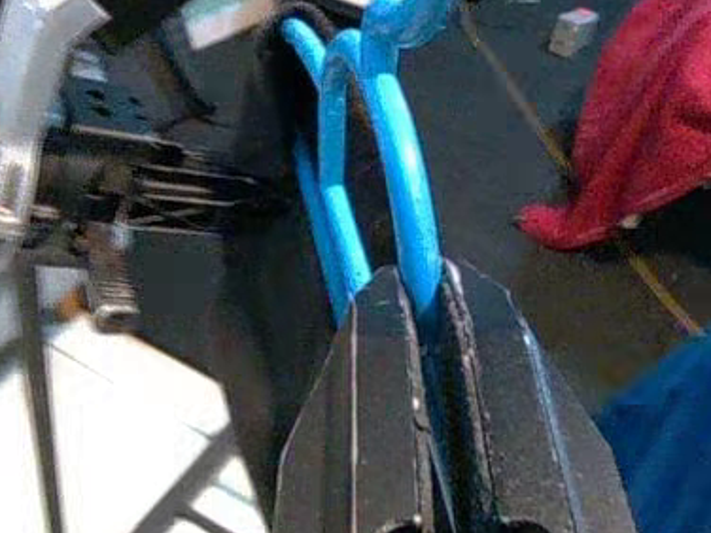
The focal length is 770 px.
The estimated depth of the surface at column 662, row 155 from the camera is 1245 mm.
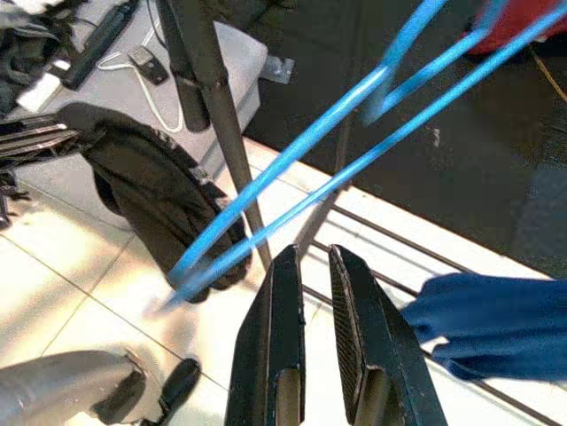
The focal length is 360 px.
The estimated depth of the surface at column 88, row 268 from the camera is 1003 mm.
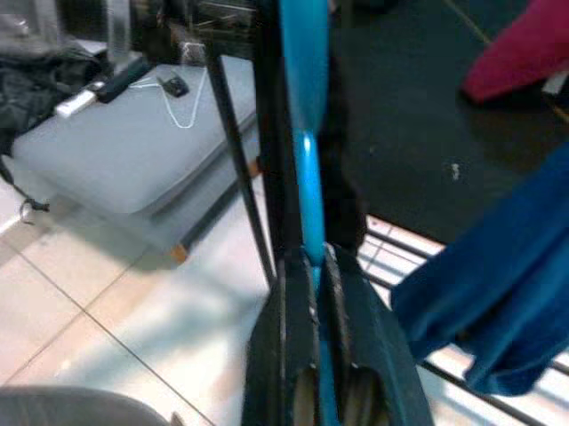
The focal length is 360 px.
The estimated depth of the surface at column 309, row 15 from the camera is 75 mm.
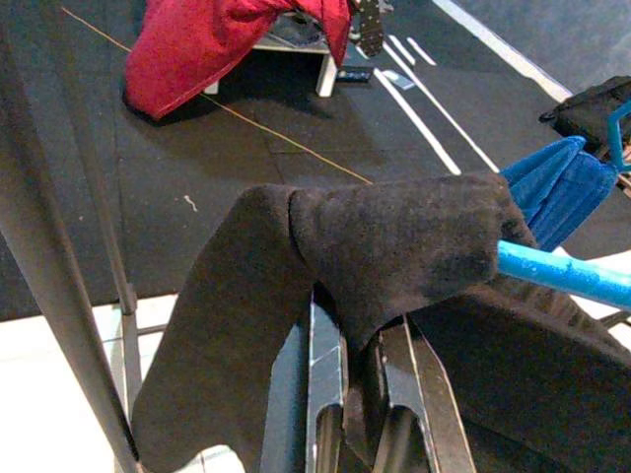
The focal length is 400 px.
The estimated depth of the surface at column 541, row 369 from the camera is 93 mm.
